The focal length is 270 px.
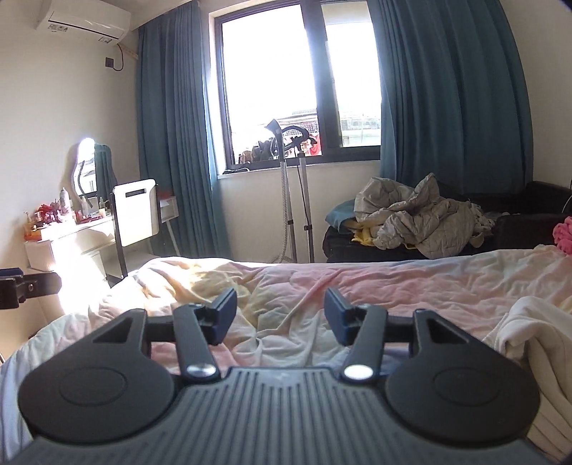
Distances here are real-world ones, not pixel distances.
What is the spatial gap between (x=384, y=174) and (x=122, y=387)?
170.8 centimetres

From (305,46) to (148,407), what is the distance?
2189 mm

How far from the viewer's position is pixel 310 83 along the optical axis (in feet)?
5.788

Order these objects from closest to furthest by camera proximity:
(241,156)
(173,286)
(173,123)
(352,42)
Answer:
1. (173,286)
2. (352,42)
3. (173,123)
4. (241,156)

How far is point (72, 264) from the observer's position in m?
1.030

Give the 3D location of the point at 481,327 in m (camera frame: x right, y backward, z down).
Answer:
(0.378, -0.371, 0.181)

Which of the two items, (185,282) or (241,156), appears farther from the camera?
(241,156)

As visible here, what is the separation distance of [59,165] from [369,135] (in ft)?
6.988

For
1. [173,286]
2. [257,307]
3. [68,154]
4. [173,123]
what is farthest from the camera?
[173,123]

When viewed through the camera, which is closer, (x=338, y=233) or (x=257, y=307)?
(x=257, y=307)

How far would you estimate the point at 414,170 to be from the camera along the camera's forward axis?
4.965 ft

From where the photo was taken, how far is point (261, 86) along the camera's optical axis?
6.142ft

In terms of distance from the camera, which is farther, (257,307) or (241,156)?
(241,156)

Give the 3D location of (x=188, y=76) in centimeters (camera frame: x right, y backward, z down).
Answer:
(-69.9, -171.3, -117.3)

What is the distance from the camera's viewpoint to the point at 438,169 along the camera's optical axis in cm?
148.6

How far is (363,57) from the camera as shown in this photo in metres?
1.586

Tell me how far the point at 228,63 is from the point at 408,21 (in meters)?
1.444

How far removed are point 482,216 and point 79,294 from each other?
7.251 ft

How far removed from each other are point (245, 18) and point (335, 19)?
761mm

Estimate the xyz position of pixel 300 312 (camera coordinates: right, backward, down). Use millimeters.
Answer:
(40, -509, 161)

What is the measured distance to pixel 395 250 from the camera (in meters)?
1.179

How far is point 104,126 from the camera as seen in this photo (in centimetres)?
157.1

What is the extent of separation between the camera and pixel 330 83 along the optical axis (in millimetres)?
1696
